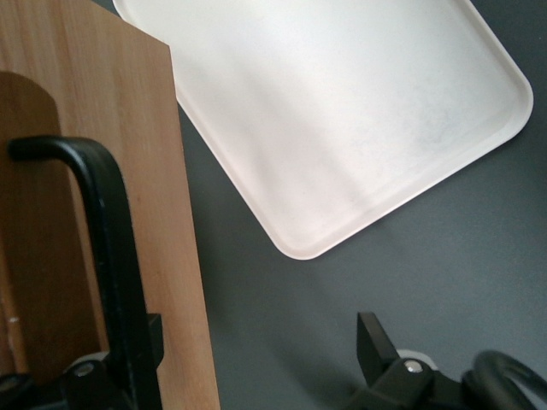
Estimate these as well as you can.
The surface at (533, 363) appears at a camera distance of 31.1 centimeters.
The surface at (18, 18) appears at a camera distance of 11.8 centimeters.
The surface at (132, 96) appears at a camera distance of 16.9 centimeters.
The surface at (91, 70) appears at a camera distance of 14.5 centimeters.
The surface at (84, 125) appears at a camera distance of 13.9 centimeters.
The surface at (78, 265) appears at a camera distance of 12.8 centimeters.
